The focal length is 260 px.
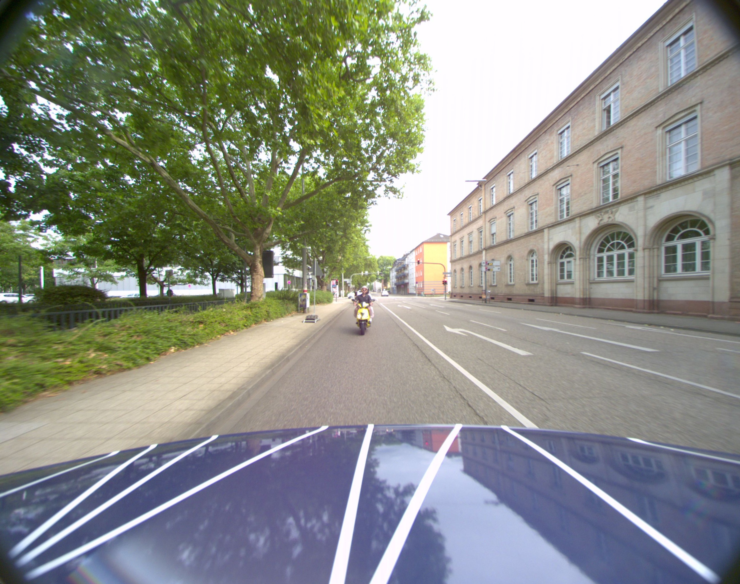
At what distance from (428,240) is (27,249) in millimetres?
55298

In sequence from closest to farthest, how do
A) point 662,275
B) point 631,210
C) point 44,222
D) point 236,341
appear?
point 236,341 → point 662,275 → point 631,210 → point 44,222

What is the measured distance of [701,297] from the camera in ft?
35.3

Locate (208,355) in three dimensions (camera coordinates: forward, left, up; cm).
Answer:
(634, 397, -147)

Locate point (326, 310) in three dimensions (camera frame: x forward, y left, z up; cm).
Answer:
(2016, 351, -123)

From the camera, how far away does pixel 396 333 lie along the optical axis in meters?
9.99

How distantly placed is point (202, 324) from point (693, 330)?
632 inches

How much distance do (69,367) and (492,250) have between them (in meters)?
30.1

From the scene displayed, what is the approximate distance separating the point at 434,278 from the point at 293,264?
32790 mm

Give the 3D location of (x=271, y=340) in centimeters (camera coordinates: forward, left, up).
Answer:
(811, 311, -144)

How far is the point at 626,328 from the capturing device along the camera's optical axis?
997cm

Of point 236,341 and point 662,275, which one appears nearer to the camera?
point 236,341

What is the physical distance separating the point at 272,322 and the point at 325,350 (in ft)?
18.4

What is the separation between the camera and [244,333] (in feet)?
30.7

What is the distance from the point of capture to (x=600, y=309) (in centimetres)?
1533

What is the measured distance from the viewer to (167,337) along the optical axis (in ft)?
19.4

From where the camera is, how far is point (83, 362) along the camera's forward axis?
434 centimetres

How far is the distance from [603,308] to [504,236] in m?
12.1

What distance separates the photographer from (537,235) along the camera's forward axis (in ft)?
67.1

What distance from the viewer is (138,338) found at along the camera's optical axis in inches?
207

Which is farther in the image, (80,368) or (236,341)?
(236,341)

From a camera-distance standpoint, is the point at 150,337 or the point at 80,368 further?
the point at 150,337

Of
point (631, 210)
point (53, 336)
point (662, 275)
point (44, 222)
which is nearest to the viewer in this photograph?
point (53, 336)
